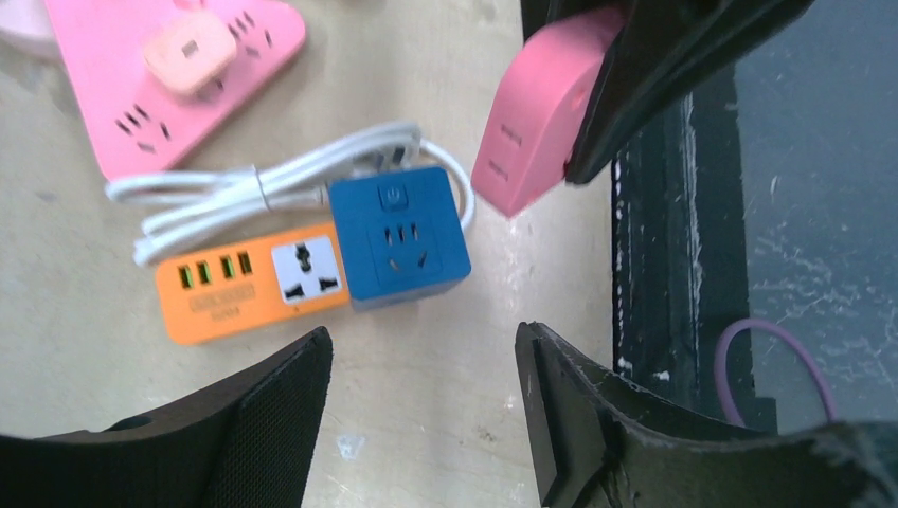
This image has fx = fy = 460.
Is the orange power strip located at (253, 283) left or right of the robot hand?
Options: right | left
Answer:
left
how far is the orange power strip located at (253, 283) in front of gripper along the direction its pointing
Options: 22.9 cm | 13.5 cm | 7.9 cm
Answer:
7.9 cm
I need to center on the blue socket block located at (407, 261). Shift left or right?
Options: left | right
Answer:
left
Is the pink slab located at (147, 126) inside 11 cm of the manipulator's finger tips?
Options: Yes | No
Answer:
No
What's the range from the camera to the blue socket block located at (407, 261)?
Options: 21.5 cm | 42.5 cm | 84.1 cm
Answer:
21.5 cm
